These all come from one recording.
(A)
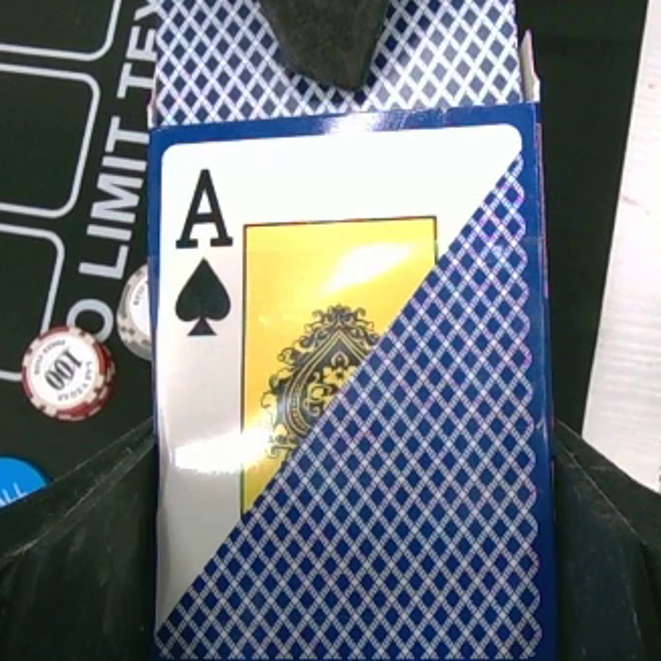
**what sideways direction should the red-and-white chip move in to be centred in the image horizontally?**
Right

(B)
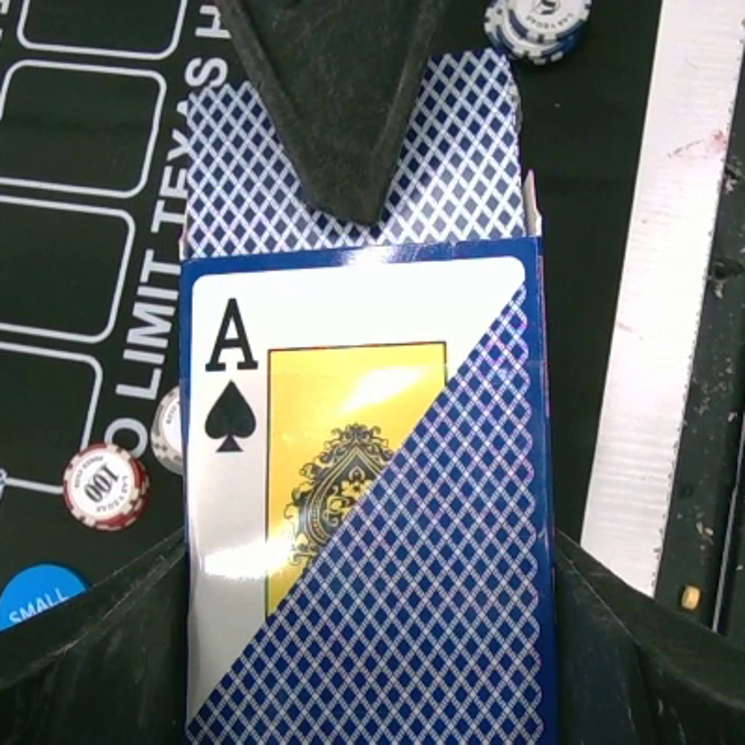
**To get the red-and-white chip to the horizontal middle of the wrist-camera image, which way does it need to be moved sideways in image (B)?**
Right

